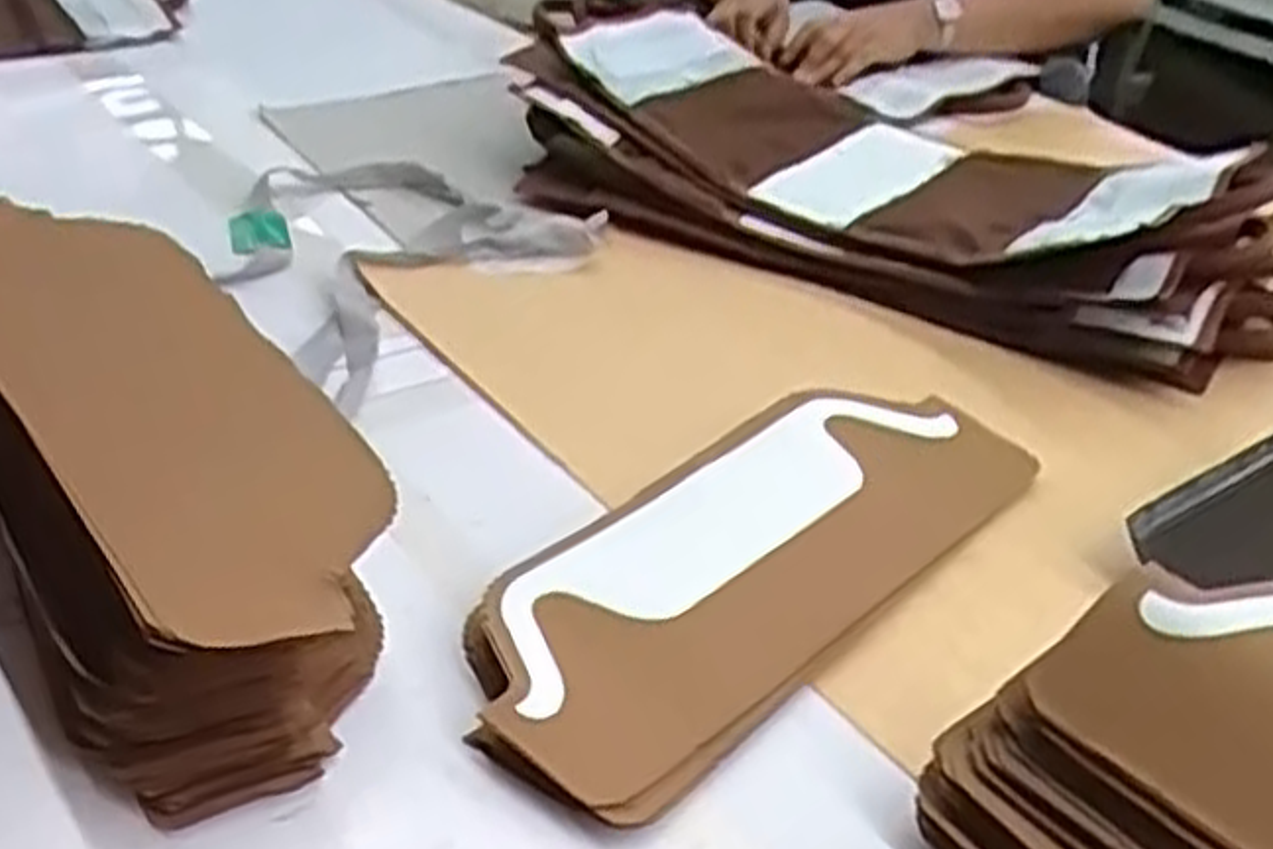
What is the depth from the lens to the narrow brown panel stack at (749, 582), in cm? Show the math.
Edge pixels: (513, 771), (934, 397)
Actual size across the line of sight ≈ 30.1 cm
Apparent size = √((934 - 513)² + (771 - 397)²) = 563 px
Focal length ≈ 1290 px
Depth = focal length × actual size / apparent size = 1290 × 30.1 / 563 = 69.0 cm
